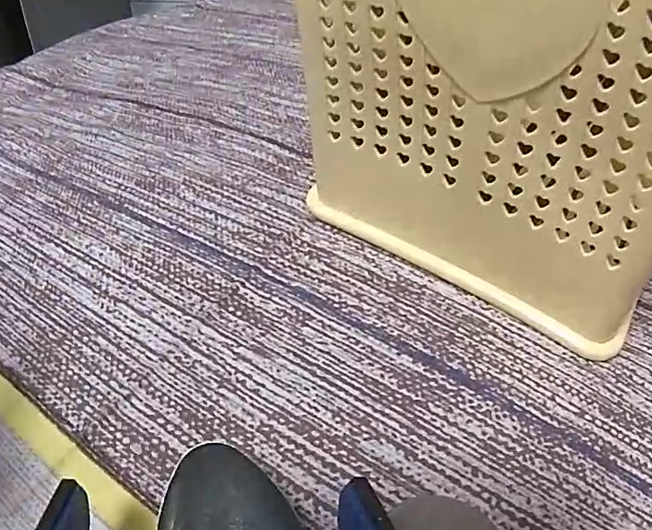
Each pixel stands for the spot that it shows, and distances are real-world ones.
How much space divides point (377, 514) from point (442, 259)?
11.1 centimetres

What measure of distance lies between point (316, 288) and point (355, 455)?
6.4 cm

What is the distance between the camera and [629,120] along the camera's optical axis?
4.86 inches

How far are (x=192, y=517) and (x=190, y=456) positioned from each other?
0.016m

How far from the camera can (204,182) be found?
0.233 metres

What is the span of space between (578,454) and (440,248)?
8.3cm

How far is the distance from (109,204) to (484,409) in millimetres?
171

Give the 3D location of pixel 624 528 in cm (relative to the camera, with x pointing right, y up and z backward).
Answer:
(8.8, -6.8, -12.6)

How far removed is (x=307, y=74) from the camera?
0.597 ft

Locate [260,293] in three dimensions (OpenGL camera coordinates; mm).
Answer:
(-22, -10, -186)

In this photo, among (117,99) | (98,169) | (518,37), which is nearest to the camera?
(518,37)

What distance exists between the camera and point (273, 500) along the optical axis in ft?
0.385

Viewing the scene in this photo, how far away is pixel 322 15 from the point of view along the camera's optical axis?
0.527 feet

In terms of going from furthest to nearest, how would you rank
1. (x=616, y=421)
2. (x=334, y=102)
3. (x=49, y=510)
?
(x=334, y=102)
(x=616, y=421)
(x=49, y=510)

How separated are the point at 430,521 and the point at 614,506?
5.8 cm

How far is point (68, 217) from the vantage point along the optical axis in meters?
0.219

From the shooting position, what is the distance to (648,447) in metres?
0.145

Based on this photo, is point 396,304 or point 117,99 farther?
point 117,99

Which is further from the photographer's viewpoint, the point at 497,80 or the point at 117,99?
the point at 117,99

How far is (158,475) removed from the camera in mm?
135

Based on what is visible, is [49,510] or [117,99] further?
[117,99]

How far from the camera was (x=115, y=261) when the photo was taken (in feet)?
0.648

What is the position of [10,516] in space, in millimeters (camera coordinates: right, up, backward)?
(-85, -68, -121)
